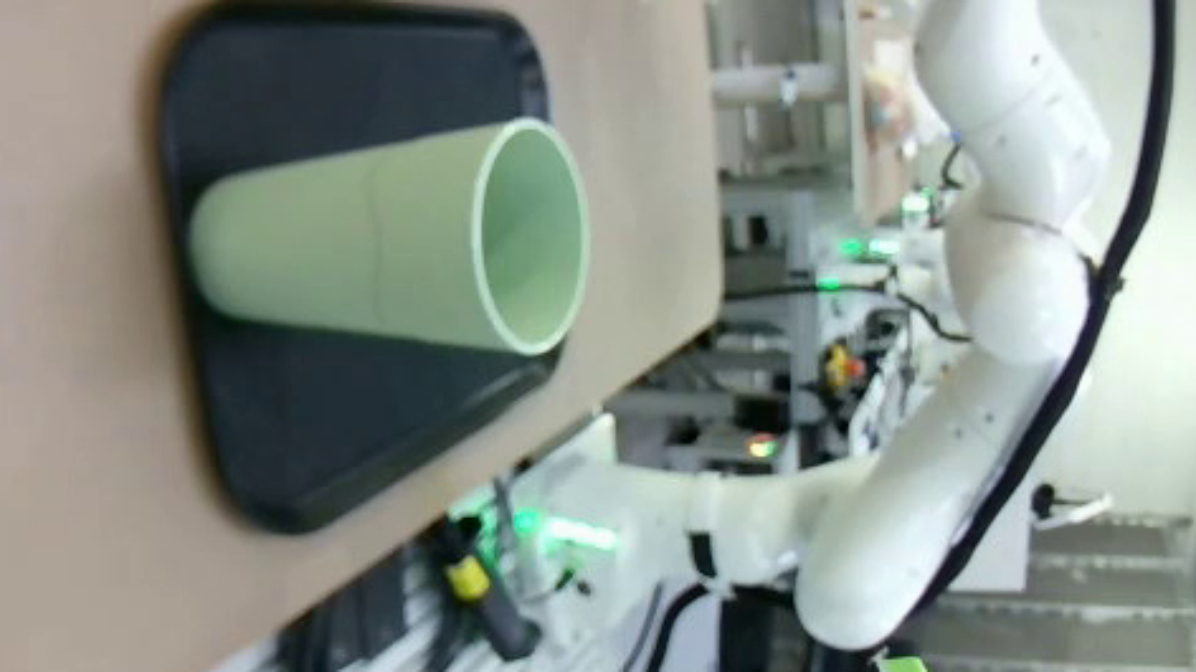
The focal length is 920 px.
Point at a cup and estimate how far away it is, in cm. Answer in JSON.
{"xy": [444, 237], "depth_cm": 30.7}
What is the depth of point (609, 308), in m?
0.770
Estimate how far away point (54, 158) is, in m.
0.321
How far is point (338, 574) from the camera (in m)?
0.484
